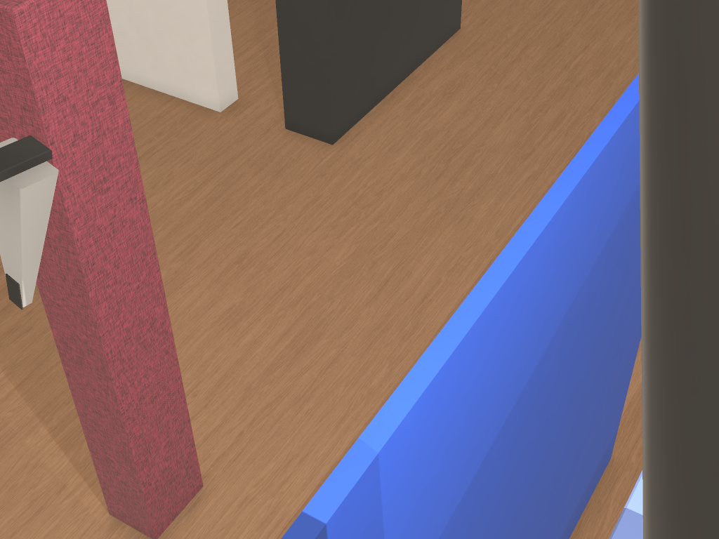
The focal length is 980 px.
Operator: Tell me the distance from the viewpoint to pixel <638, 220>. No need to be exact.
Robot: 1.3 m
Operator: Tell me the distance from the viewpoint to pixel <232, 327>. No need to be exact.
Robot: 2.3 m
Operator: Tell me the distance from the viewpoint to pixel <203, 358>. No need to be exact.
Robot: 2.2 m
Operator: Tell me the distance from the viewpoint to pixel <663, 270>. No need to be exact.
Robot: 0.3 m
Operator: Tell me the distance from the viewpoint to pixel <9, 210>. No need to be exact.
Robot: 0.5 m
Operator: Tell me the distance from the viewpoint to pixel <671, 278>. No need to be exact.
Robot: 0.3 m
Operator: What's the range from the camera to pixel <1, 277>? No need to be exact.
Robot: 2.4 m
Operator: How far is pixel <663, 270> from pixel <232, 327>? No need to be exact.
Robot: 2.0 m
